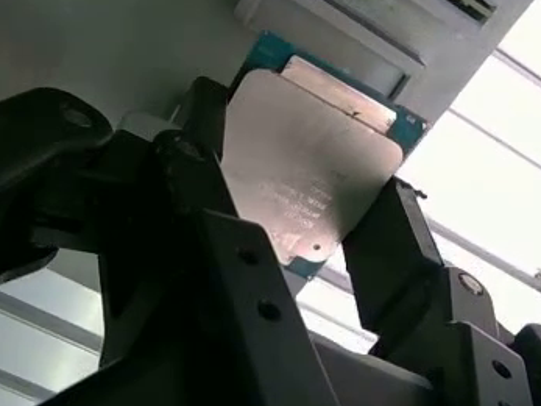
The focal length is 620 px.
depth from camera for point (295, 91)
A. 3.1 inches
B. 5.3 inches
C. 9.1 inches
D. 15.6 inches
B
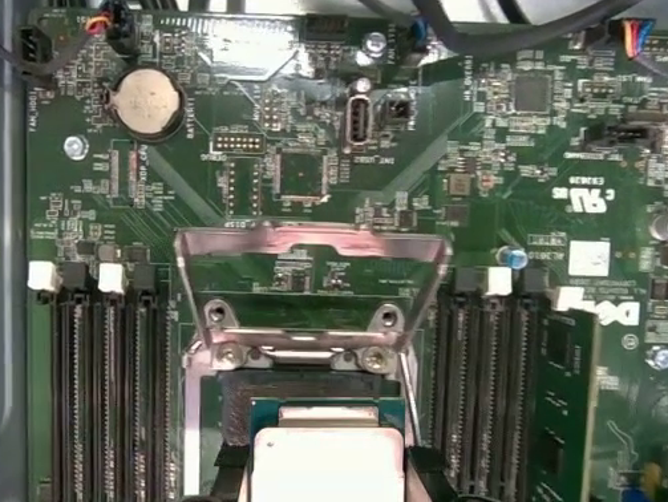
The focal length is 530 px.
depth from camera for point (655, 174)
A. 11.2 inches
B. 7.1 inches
B
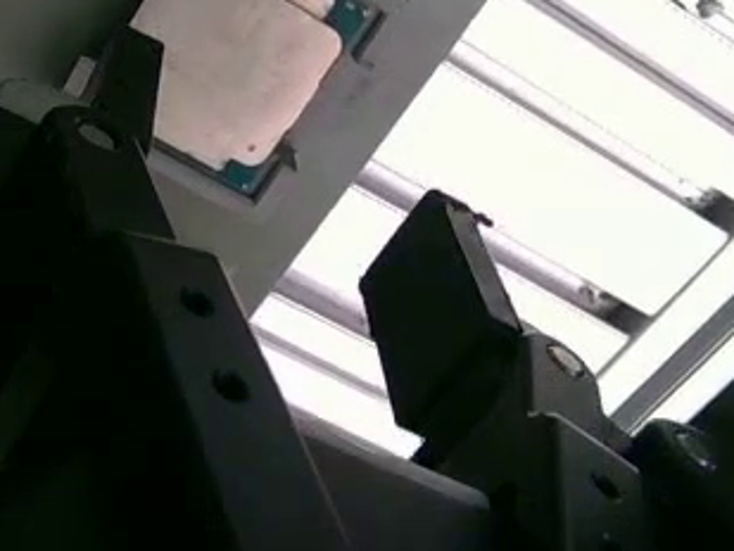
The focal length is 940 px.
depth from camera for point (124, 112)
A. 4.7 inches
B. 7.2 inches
A
